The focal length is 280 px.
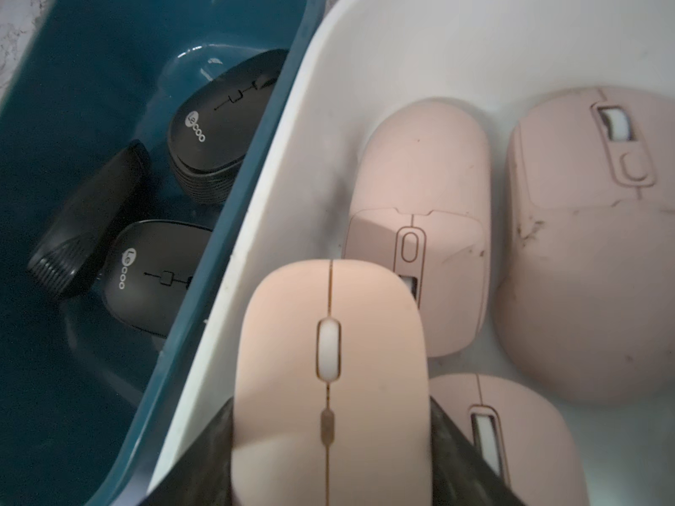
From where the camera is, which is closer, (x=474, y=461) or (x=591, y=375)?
(x=474, y=461)

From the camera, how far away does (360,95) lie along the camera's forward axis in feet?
0.391

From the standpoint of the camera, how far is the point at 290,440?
0.073 m

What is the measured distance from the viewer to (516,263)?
10.4 centimetres

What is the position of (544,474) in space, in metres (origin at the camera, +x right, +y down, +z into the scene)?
(0.064, 0.064, 0.090)

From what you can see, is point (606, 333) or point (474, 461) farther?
point (606, 333)

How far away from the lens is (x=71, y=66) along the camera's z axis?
16.0 cm

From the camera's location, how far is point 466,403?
0.336 feet

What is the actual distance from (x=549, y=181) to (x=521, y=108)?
0.049m

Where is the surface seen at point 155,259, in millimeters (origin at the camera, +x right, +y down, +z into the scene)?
(-93, 3, 142)

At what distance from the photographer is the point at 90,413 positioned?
0.148 metres

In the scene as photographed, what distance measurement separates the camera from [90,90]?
17.0 centimetres

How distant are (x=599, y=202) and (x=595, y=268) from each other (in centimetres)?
2.0

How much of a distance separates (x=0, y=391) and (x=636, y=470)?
0.914 feet

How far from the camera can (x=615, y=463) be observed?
0.106 metres

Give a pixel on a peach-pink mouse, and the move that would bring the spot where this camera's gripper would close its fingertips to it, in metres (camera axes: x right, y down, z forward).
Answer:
(330, 351), offset (0.000, -0.025, -0.018)

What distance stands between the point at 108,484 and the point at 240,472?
54mm
